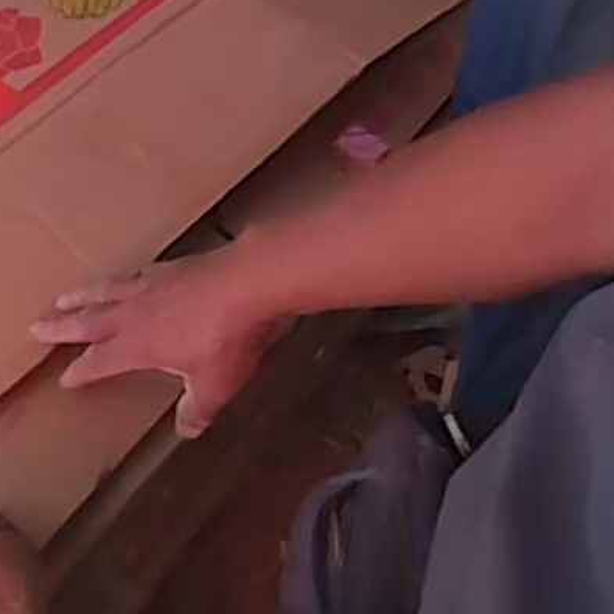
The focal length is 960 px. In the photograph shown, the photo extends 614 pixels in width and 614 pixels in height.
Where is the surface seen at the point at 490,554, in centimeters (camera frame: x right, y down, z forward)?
(6.2, 8.5, 35.2)

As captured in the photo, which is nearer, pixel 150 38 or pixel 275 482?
pixel 150 38

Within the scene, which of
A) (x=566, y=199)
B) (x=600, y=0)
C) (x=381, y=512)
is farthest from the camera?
(x=600, y=0)

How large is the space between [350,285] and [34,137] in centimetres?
31.2

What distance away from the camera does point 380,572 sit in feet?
1.42

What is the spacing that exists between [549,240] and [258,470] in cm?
53.2

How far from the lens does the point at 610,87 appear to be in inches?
15.00

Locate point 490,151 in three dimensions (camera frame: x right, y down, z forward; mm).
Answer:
(75, -65, 405)

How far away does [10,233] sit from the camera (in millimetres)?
652

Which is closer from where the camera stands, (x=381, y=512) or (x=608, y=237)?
(x=608, y=237)

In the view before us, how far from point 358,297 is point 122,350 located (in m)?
0.17

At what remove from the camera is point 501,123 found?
1.330ft

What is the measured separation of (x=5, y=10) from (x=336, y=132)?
0.30 m

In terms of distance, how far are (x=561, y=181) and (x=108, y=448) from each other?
1.202 feet

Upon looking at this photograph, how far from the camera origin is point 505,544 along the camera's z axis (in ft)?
1.15

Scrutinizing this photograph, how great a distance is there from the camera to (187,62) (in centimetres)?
72.7

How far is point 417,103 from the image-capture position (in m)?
0.86

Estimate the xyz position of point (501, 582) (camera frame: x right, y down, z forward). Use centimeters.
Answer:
(6.3, 9.0, 33.6)

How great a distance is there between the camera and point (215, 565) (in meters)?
0.88

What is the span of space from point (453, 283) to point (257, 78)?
1.161 feet

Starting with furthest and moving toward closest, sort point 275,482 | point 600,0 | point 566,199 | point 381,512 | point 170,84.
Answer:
point 275,482
point 170,84
point 600,0
point 381,512
point 566,199

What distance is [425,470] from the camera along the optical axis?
1.483 ft

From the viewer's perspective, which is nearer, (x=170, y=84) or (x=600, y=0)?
(x=600, y=0)
